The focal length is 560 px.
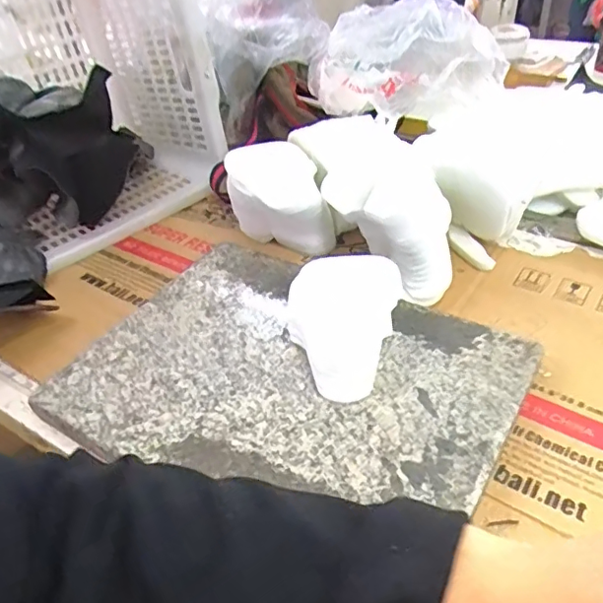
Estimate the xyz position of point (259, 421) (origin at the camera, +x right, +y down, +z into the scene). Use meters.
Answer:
(-0.037, 0.105, 0.488)

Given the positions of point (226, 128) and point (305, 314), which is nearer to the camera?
point (305, 314)

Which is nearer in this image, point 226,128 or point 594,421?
point 594,421

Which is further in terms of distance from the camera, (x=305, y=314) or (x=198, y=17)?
(x=198, y=17)

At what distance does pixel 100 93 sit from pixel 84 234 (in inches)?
7.66

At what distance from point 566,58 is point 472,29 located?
556 millimetres

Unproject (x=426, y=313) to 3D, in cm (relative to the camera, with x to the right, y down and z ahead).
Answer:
(13.0, 1.3, 58.3)

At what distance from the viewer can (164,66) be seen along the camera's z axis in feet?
2.846

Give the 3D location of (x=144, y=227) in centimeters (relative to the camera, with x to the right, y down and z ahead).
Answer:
(-22.9, -10.8, 81.2)

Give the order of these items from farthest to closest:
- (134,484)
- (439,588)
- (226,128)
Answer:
(226,128), (134,484), (439,588)

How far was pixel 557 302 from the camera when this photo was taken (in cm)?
61.3

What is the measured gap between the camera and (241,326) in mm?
587

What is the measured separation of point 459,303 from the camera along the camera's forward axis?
620 mm

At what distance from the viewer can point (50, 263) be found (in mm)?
731

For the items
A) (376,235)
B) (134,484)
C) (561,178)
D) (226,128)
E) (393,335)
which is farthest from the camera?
(226,128)

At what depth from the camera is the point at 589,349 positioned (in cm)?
55.5

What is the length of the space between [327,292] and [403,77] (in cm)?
33.6

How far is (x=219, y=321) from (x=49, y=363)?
224 mm

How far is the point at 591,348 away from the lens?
556 mm

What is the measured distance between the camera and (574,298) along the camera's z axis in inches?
24.28

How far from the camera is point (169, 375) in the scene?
0.538 meters

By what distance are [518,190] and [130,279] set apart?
19.98 inches

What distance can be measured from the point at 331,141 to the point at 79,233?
0.379 meters
